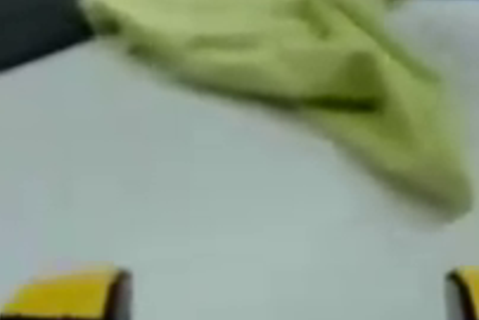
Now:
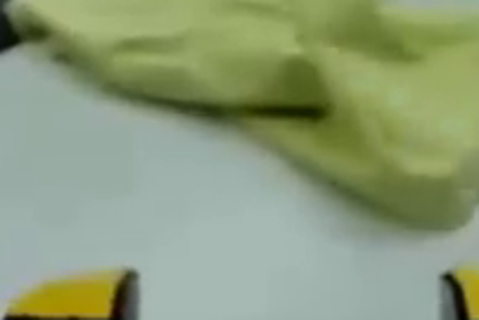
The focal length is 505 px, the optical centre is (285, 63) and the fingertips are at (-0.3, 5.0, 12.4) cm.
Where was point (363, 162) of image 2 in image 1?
[418, 153]
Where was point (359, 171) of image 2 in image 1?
[413, 161]
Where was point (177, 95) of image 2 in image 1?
[248, 87]
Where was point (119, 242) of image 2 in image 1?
[164, 235]
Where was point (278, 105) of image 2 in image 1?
[341, 98]
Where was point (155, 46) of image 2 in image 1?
[224, 41]
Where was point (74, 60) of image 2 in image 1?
[150, 54]
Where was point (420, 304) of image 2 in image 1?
[431, 303]
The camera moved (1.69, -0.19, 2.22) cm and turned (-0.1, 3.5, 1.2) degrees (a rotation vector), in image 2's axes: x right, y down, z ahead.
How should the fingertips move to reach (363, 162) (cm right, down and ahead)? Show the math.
Match in image 1: (418, 153)
Lens distortion: too large to triangulate
Estimated depth: about 22.3 cm
Right of the camera: about 3.6 cm
Down from the camera: about 4.5 cm
From the fingertips = (right, down, depth) - fingertips = (3.6, 4.5, 22.3) - (-0.3, 5.0, 12.4) = (3.9, -0.5, 9.9) cm
Between the fingers? no
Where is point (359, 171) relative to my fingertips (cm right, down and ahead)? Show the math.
Match in image 1: (413, 161)
Lens distortion: too large to triangulate
Estimated depth: about 22.3 cm
Right of the camera = (x - centre x) * depth / focal length = (359 - 285) * 22.3 / 505 = 3.3 cm
Down from the camera = (y - centre y) * depth / focal length = (171 - 63) * 22.3 / 505 = 4.8 cm
From the fingertips = (right, down, depth) - fingertips = (3.3, 4.8, 22.3) - (-0.3, 5.0, 12.4) = (3.6, -0.2, 9.9) cm
Between the fingers? no
